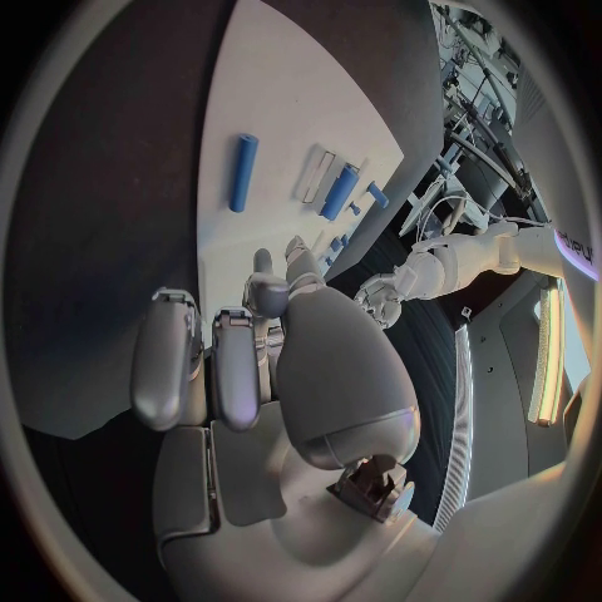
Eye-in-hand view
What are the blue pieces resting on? The blue pieces are on a light-coloured board or tabletop.
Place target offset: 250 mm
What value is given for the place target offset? The place target offset is 250 mm.
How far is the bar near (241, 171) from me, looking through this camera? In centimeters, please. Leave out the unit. 10.5
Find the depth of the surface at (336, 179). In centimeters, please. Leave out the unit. 17.8
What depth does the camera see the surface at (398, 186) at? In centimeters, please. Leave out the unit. 39.5
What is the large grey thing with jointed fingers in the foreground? A robot hand
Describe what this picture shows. A fisheye view past a grey robot hand shows a pale work surface with several blue pieces on it, and another robot arm and hand off to the right.
